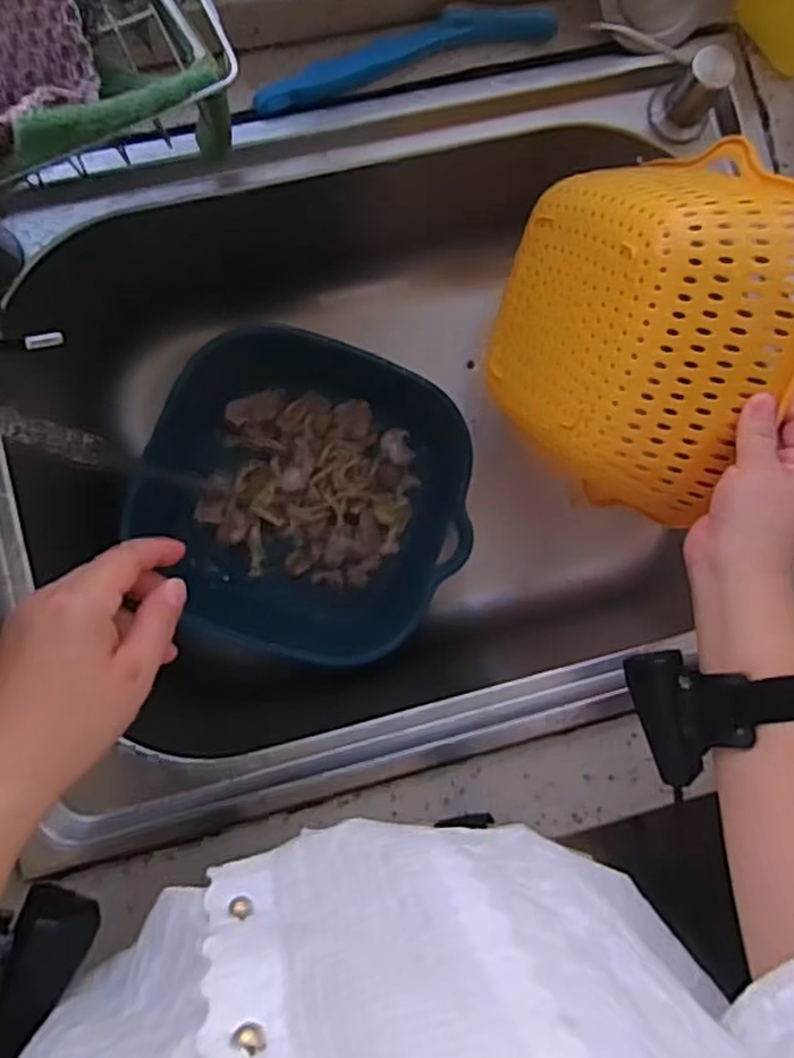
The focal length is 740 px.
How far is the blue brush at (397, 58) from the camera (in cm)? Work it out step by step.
Edges: (253, 99), (555, 11)
Real size across the line of sight ≈ 21.7 cm
Size in the image = √((555 − 253)² + (99 − 11)²) = 315 px
Distance from the camera = focal length × real size ÷ size in the image = 740 × 21.7 ÷ 315 = 51.0 cm
